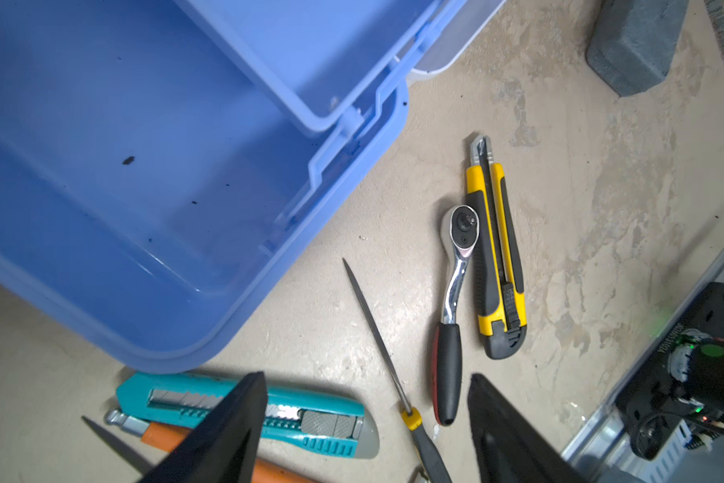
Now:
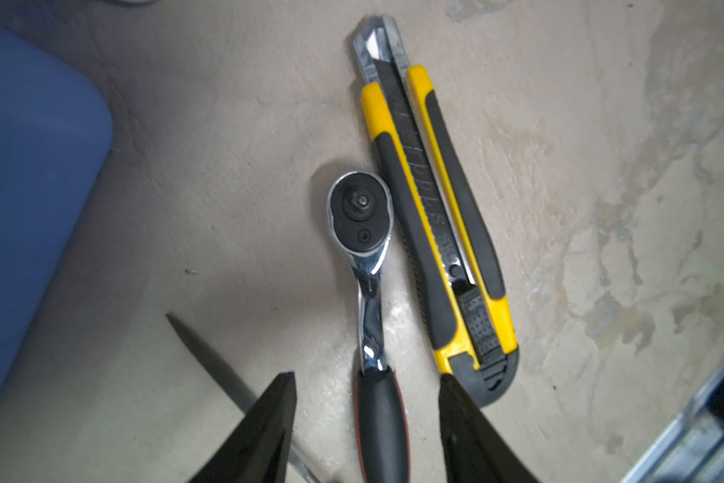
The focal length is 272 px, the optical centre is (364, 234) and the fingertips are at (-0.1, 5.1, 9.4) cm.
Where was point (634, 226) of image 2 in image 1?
[583, 276]
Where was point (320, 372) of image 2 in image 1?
[413, 320]
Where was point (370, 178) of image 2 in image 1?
[470, 211]
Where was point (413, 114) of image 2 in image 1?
[492, 185]
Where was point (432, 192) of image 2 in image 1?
[494, 227]
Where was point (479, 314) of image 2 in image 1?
[510, 299]
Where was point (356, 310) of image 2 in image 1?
[444, 284]
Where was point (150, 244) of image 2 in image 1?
[346, 216]
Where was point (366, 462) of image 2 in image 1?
[439, 376]
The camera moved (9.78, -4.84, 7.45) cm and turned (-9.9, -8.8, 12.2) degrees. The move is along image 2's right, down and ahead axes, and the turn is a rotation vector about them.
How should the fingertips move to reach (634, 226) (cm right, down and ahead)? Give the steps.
Same point in image 1: (583, 276)
Lens distortion: small, but non-square pixels can throw off triangulation
Depth ~ 14.5 cm
Right of the camera = (x - centre x) * depth / focal length = (634 - 364) * 14.5 / 272 = 14.4 cm
Down from the camera = (y - centre y) * depth / focal length = (226 - 234) * 14.5 / 272 = -0.4 cm
Offset = (right, down, depth) - fingertips = (14.4, -0.4, 14.5) - (-0.1, 5.1, 9.4) = (14.5, -5.5, 5.1) cm
Would the fingertips close on that exact spot? no
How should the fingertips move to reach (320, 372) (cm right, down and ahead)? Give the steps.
Same point in image 1: (413, 320)
Lens distortion: small
Without the rotation = (413, 320) rotated by (9.9, 8.8, -12.2) degrees = (467, 257)
Disparity in x = 467 - 320 = 147 px
Pixels from centre = 467 - 364 = 103 px
Depth = (focal length * move right - pixels from centre * move ahead) / disparity = (272 * 9.78 - 103 * 7.45) / 147 = (2660.16 - 767.35) / 147 = 1892.81 / 147 = 12.9 cm
Right of the camera ~ -2.1 cm
Down from the camera ~ 6.2 cm
Offset = (right, down, depth) - fingertips = (-2.1, 6.2, 12.9) - (-0.1, 5.1, 9.4) = (-2.0, 1.1, 3.5) cm
Would the fingertips close on that exact spot? no
